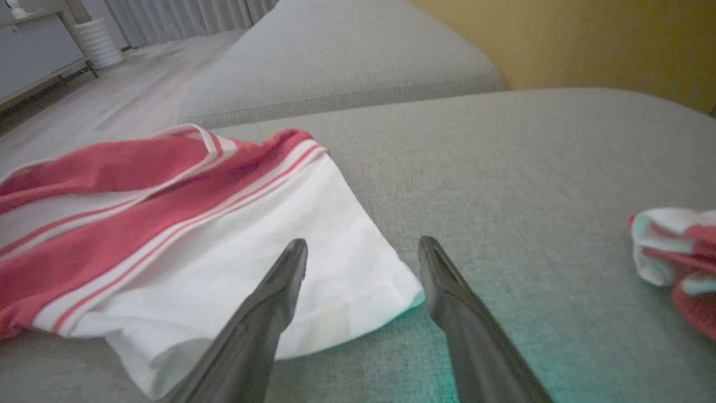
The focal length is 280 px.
Am I right that the point at (x=317, y=133) is closer to the camera than the point at (x=365, y=281), or not?
1. Yes 2. No
2
Who's farther from the camera here, the point at (x=664, y=146) or the point at (x=578, y=318)?
1. the point at (x=578, y=318) 2. the point at (x=664, y=146)
2
Find the distance between the point at (x=272, y=256) and the camera.
1. 5.0 in 2. 7.5 in 3. 3.3 in 4. 11.2 in
1
How long would a straight line from the point at (x=578, y=318) to the point at (x=664, y=146) be?
1. 6.7 in 2. 12.3 in
1
I need to know which is nearer the camera, the point at (x=103, y=49) or the point at (x=435, y=256).
1. the point at (x=103, y=49) 2. the point at (x=435, y=256)
2
Distance of the point at (x=317, y=133) relative to the point at (x=365, y=281)?
1. 4.1 in 2. 9.1 in 3. 6.1 in 4. 2.7 in
3
